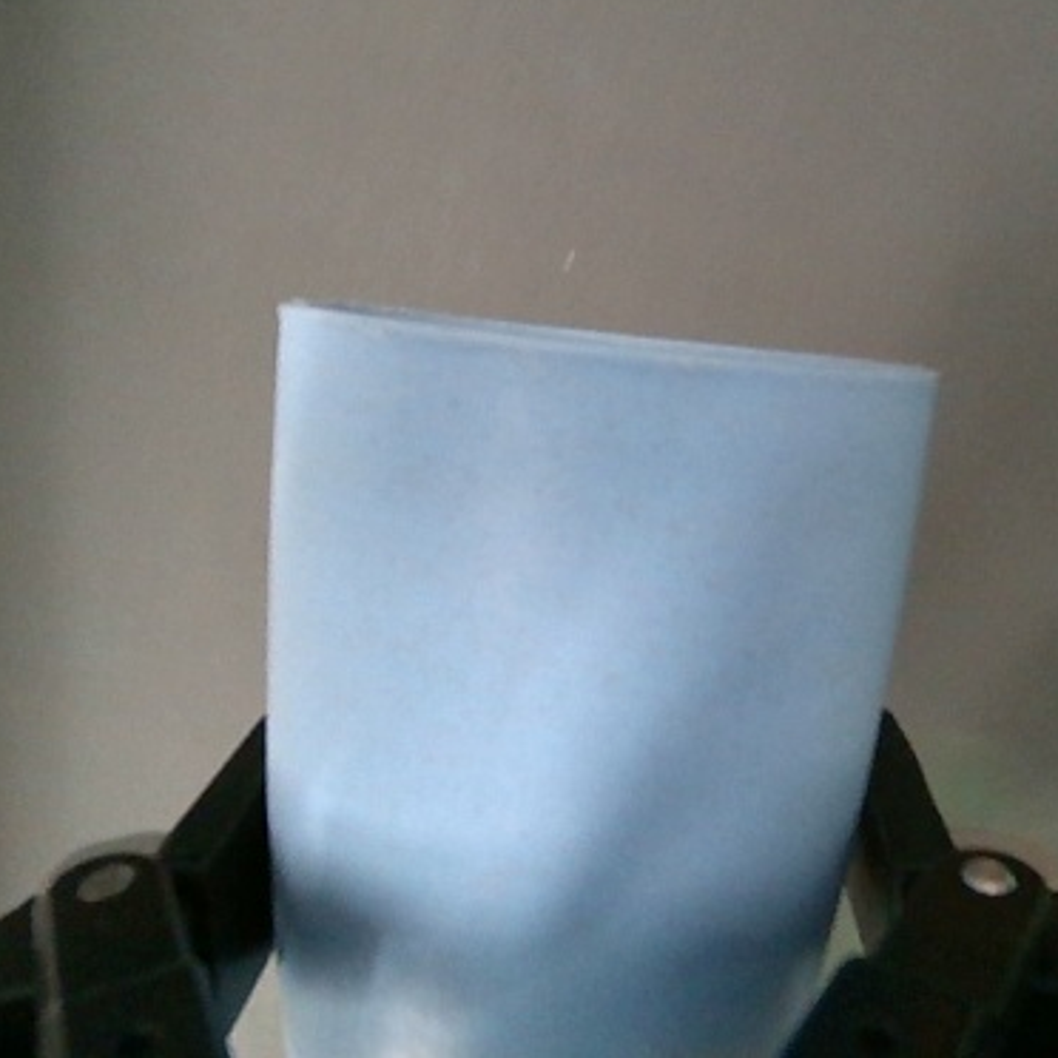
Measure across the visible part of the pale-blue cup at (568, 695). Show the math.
True span ≈ 6.3 cm
Edges: (272, 679), (877, 713)
Span in pixels = √((877 − 272)² + (713 − 679)²) = 606 px
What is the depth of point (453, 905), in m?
0.105
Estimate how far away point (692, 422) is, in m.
0.093
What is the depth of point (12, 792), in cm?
101.9
